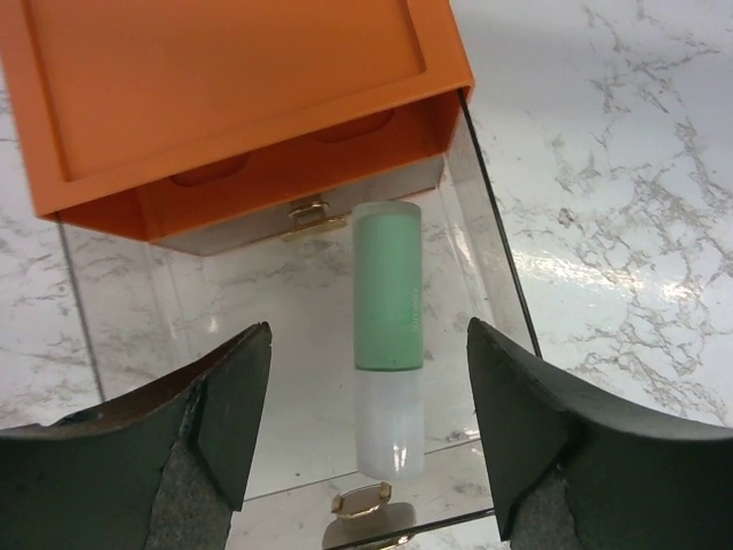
Before I do anything, I need to know how wide the mint-green tube @ (387, 243) is. Answer: 0.029 m
What's farther from the viewpoint: the orange box @ (174, 117) or the mint-green tube @ (387, 243)? Answer: the mint-green tube
How far is it from the orange box @ (174, 117) over to the mint-green tube @ (387, 243)? Answer: 0.093 m
Give me the longest visible dimension of the mint-green tube @ (387, 243). Answer: 0.116 m
